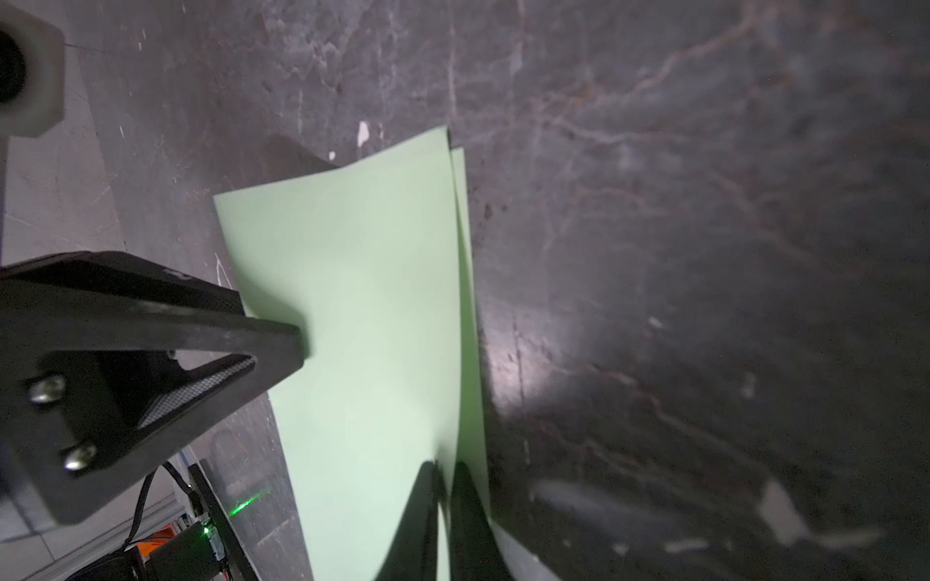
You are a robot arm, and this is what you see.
Prompt: Measure how far the green sheet at x=350, y=249 sits above or below the gripper's centerline in the wrist view. (Unit: centimetres)
Response: up: 5.4

Prompt: How far back from the lens is the green sheet at x=350, y=249 in centimetres?
Response: 9.8

Prompt: From the wrist camera, does the green sheet at x=350, y=249 show up left or right of the gripper?
Response: left

